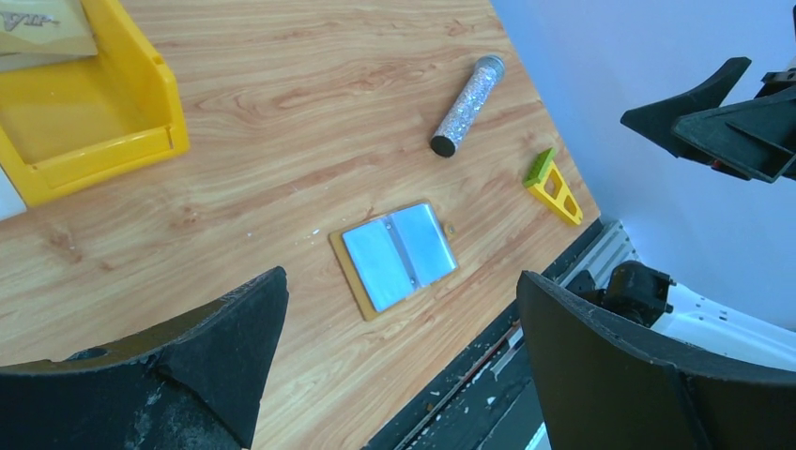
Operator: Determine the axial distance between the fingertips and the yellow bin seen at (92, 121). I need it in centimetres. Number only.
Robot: 20.3
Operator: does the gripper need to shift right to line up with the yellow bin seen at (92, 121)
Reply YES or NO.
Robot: NO
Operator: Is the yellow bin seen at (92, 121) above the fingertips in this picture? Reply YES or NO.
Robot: YES
